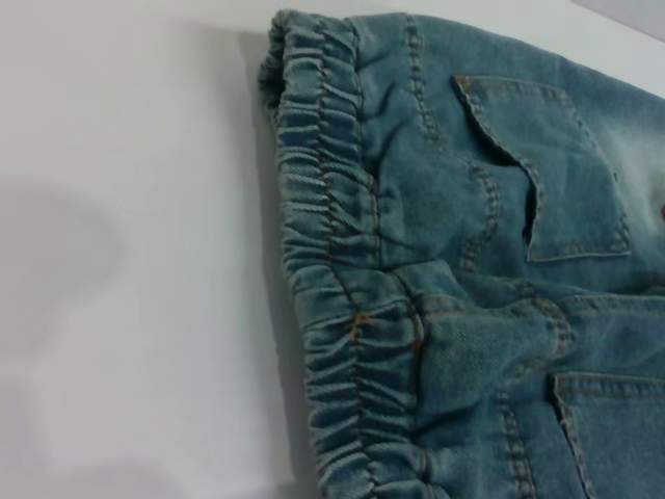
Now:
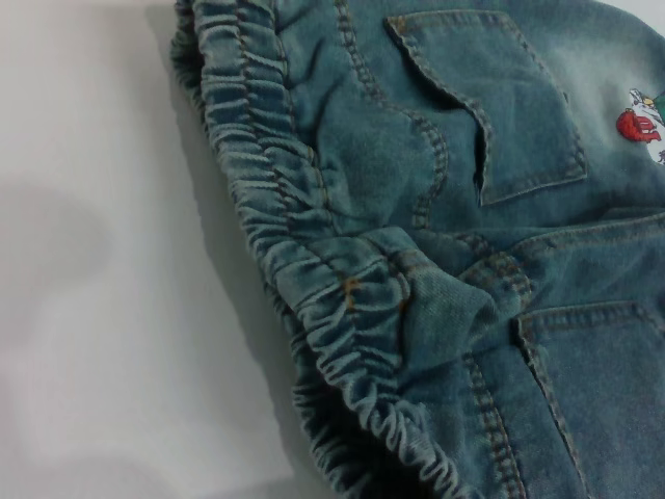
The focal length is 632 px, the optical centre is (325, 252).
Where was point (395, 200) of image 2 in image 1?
[446, 238]
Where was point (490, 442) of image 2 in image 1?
[518, 490]
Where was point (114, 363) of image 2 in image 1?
[164, 346]
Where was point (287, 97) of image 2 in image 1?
[357, 128]
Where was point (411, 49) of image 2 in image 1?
[474, 107]
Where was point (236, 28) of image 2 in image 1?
[319, 61]
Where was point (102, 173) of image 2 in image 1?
[178, 169]
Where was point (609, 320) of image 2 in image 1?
[642, 395]
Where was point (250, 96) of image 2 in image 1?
[322, 123]
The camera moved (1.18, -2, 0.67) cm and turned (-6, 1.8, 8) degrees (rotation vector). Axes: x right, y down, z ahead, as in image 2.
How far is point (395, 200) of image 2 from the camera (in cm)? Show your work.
In image 1: (446, 238)
Lens distortion: small
Corrected for the turn = (446, 238) rotated by (6, -1.8, -8) degrees = (419, 156)
Parallax in y = 156 - 200 = -44 px
Pixels from centre = 156 - 252 = -96 px
Depth = (focal length · move down - pixels from centre · move ahead) / parallax = (632 · (-2) - (-96) · 0.67) / (-44) = (-1264 - (-64.32)) / (-44) = -1199.68 / (-44) = 27.3 cm
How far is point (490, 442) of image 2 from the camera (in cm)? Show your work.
In image 1: (518, 490)
Lens distortion: small
Corrected for the turn = (518, 490) rotated by (6, -1.8, -8) degrees = (516, 389)
Parallax in y = 389 - 442 = -53 px
Pixels from centre = 389 - 252 = 137 px
Depth = (focal length · move down - pixels from centre · move ahead) / parallax = (632 · (-2) - 137 · 0.67) / (-53) = (-1264 - 91.79) / (-53) = -1355.79 / (-53) = 25.6 cm
